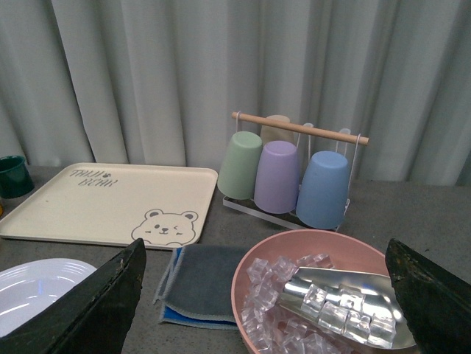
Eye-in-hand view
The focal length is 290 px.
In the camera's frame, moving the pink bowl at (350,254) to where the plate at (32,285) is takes 17.3 inches left, 2.0 inches down and 1.1 inches forward.
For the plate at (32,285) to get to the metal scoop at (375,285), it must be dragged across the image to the right.
